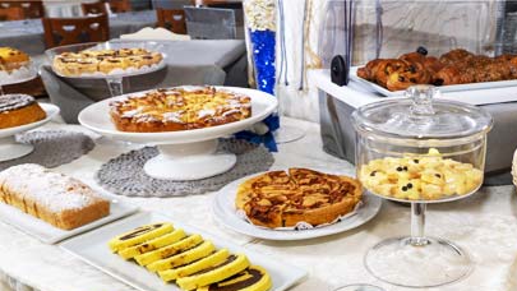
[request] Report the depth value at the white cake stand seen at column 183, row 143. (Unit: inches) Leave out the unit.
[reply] 61.2
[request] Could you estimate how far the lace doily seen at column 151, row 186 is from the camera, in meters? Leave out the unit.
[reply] 1.513
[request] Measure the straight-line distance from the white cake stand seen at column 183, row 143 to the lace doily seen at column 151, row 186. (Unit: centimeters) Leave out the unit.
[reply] 9.8
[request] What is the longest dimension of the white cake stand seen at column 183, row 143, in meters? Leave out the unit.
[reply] 0.329
